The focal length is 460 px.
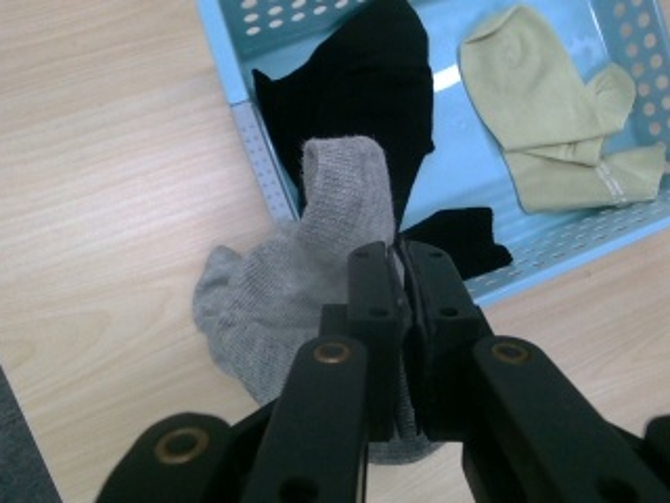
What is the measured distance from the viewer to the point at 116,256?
0.30m

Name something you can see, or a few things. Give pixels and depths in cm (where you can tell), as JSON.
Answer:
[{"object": "beige sock", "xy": [545, 114], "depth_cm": 32.2}, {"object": "black sock", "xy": [369, 84], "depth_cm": 29.8}, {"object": "grey sock", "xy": [327, 219]}]

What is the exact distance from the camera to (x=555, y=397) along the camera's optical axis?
60 mm

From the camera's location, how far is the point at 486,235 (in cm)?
31.8

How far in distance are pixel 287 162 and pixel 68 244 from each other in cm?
15.0

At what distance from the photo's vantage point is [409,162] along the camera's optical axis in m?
0.31

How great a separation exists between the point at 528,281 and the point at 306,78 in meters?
0.18

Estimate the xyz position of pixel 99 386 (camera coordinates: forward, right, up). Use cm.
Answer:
(30.2, -15.4, -8.9)

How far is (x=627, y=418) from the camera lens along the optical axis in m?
0.36

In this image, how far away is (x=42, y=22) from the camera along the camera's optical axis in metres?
0.29

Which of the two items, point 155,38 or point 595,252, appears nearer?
point 595,252

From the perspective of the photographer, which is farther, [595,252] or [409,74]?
[409,74]

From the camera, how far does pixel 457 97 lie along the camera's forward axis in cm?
32.4

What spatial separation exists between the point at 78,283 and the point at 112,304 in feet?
0.08

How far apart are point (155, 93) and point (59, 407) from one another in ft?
0.70

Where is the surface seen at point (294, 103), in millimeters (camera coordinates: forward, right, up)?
(280, -25, 91)

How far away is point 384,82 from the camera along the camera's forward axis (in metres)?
0.30

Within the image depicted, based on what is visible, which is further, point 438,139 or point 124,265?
point 438,139
